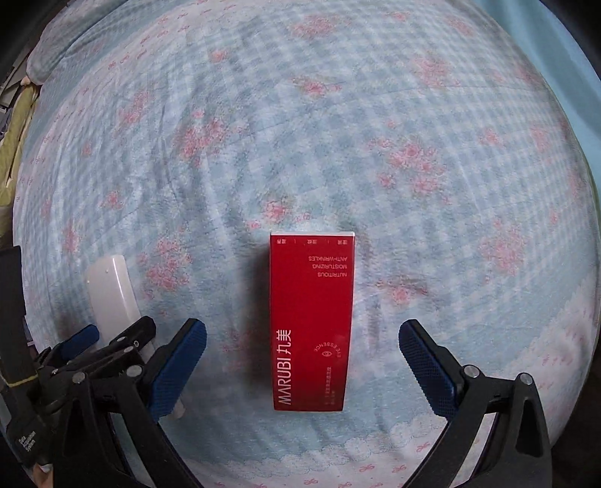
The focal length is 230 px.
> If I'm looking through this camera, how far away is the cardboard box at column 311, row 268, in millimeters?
109 millimeters from the camera.
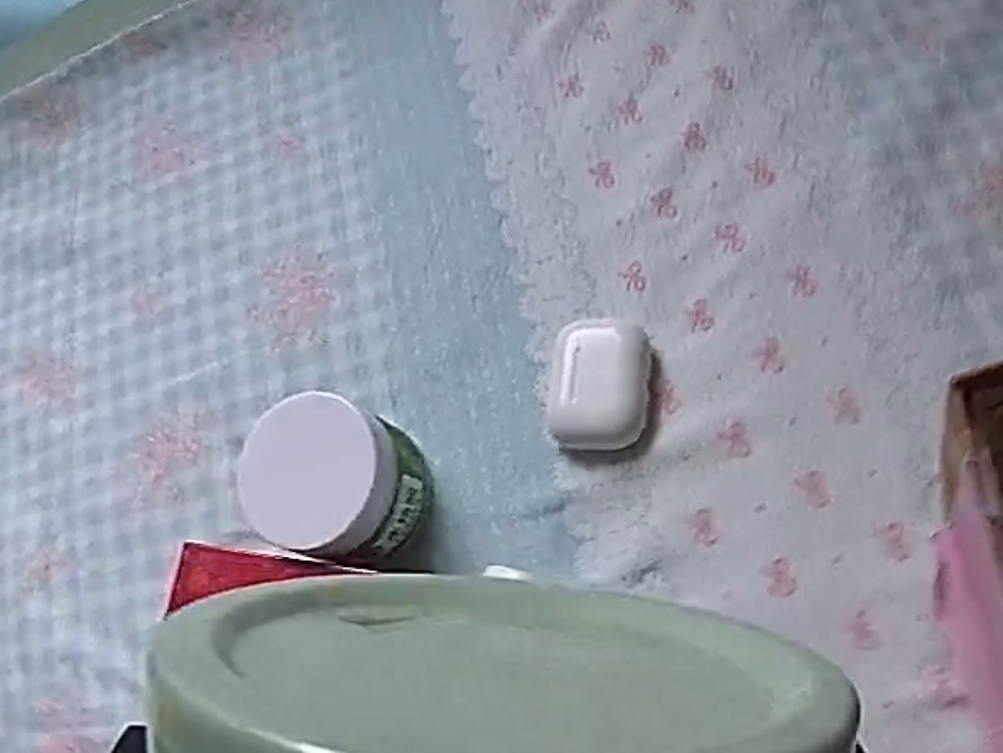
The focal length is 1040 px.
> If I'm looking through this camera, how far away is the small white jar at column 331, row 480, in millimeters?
430 millimeters from the camera.
